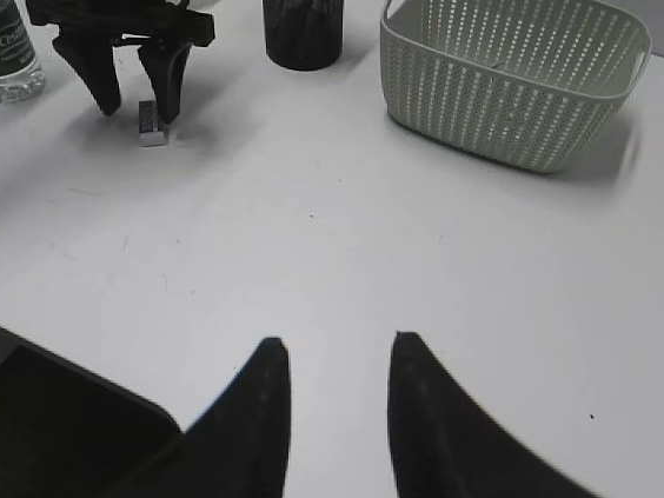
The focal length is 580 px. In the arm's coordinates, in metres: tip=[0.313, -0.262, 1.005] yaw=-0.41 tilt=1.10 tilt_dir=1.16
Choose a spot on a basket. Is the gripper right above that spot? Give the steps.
Basket: at (511, 77)
Spot straight below the gripper: below the picture
Error right in the picture ≈ 0.129 m
Error up in the picture ≈ 0.306 m
Picture right, in the arm's axes = (cos(yaw), sin(yaw)) = (cos(-0.41), sin(-0.41)) = (0.917, -0.399)
Picture up, in the arm's axes = (-sin(yaw), cos(yaw)) = (0.399, 0.917)
Move = error right · picture right + error up · picture up = 0.129 · (0.917, -0.399) + 0.306 · (0.399, 0.917) = (0.240, 0.229) m
Target = tip + move = (0.313, -0.262) + (0.240, 0.229) = (0.553, -0.033) m
Distance to move = √(0.240² + 0.229²) = 0.332 m
Lined up (within 0.02 m)? 0.332 ≥ 0.02, so no
